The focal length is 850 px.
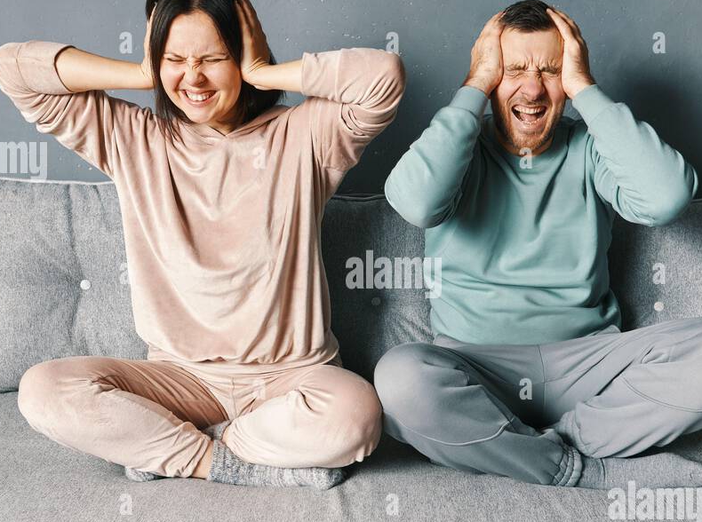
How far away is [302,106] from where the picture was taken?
66.7 inches

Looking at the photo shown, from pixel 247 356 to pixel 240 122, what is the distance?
469 millimetres

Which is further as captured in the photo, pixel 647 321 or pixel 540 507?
pixel 647 321

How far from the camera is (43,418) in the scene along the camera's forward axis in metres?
1.48

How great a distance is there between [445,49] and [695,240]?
763 mm

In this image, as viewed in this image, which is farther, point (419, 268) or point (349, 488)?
point (419, 268)

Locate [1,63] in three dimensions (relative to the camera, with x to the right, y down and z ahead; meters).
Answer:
(-0.66, -0.37, 1.66)

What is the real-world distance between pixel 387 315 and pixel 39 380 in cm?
71

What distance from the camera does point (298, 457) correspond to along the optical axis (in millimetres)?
1451

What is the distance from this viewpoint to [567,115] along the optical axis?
211cm

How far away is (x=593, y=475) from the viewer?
1.45 m

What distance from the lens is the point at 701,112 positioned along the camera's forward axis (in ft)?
6.95

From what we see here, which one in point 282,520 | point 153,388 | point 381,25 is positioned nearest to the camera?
point 282,520

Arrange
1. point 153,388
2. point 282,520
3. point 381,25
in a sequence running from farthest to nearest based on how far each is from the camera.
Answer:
point 381,25, point 153,388, point 282,520

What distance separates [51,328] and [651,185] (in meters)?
1.28

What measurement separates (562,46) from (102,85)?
0.89 m

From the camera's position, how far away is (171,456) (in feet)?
4.88

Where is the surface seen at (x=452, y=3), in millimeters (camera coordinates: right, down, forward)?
(249, -624, 2102)

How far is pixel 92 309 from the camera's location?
74.0 inches

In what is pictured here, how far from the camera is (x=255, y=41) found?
1663mm

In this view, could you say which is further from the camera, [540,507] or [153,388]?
[153,388]

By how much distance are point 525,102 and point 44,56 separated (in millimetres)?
915

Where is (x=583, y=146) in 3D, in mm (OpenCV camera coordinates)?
(478, -234, 1741)
